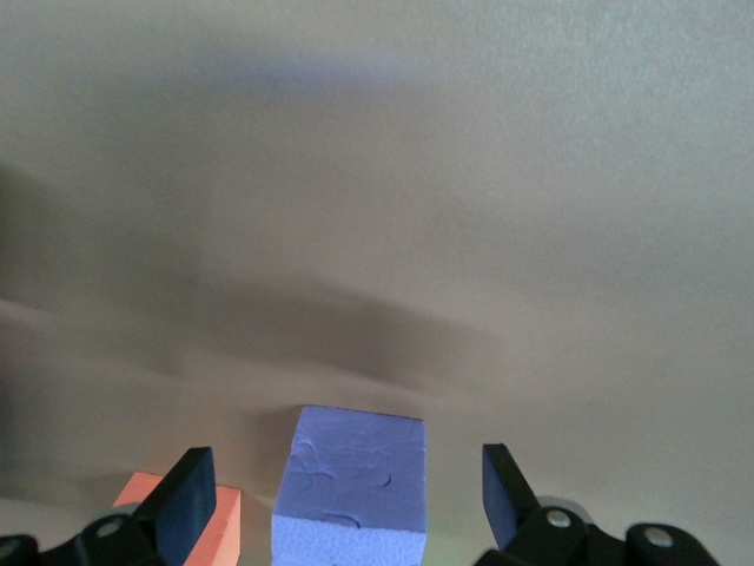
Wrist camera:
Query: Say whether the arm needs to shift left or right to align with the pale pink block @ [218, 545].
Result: Aligning the TCP with the pale pink block @ [218, 545] requires a shift to the left.
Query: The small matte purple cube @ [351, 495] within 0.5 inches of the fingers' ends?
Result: no
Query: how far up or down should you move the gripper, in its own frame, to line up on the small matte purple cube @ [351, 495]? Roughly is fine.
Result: For the arm to point straight at the small matte purple cube @ [351, 495], its up/down shift in the gripper's frame is 1 inch down.
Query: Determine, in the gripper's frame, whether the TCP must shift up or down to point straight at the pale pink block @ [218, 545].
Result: In gripper coordinates, the vertical direction toward the pale pink block @ [218, 545] is down.
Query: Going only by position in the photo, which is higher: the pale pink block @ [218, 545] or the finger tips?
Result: The finger tips are higher in the photo.
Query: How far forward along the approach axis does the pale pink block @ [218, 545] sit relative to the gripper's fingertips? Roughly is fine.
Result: The approach-axis offset between the TCP and the pale pink block @ [218, 545] is 2 inches.
